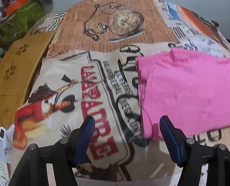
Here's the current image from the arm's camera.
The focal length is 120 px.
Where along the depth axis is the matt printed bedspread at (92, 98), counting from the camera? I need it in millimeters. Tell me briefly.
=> The camera is separated from the matt printed bedspread at (92, 98) by 203 mm.
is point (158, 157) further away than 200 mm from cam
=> no
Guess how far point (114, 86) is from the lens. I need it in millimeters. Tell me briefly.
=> Point (114, 86) appears at a camera distance of 227 mm.
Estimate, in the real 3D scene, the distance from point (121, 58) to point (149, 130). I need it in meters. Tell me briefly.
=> The real-world distance between point (121, 58) and point (149, 130) is approximately 0.20 m.
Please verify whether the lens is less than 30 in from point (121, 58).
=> yes
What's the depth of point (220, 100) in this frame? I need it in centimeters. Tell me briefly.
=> The distance between the lens and point (220, 100) is 15 cm.
